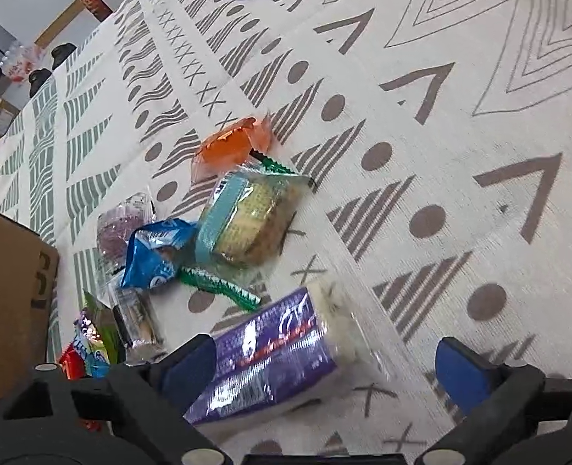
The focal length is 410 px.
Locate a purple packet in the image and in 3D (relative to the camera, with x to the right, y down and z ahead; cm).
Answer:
[275, 359], at (-0.4, 4.4, 13.8)

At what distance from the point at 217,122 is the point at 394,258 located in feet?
0.549

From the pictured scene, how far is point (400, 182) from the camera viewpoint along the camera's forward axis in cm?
19.1

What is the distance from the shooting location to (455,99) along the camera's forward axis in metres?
0.191

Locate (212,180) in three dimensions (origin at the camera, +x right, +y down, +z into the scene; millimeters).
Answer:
(-48, -33, 261)

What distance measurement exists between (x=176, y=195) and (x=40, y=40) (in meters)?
2.697

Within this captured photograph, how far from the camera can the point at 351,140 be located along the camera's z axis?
214 mm

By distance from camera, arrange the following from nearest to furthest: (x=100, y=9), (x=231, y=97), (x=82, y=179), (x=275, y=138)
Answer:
(x=275, y=138) → (x=231, y=97) → (x=82, y=179) → (x=100, y=9)

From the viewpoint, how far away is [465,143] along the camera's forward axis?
18.1 cm

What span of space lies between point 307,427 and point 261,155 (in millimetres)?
151

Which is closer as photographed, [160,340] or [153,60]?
[160,340]

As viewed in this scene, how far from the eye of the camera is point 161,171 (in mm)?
290

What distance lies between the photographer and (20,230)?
0.929 ft

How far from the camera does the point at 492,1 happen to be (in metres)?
0.192

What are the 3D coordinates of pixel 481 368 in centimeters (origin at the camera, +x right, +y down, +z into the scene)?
(4.9, 3.5, 9.2)

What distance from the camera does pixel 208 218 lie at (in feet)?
0.717

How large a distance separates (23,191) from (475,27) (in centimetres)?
49.8

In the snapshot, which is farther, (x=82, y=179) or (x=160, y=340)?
(x=82, y=179)
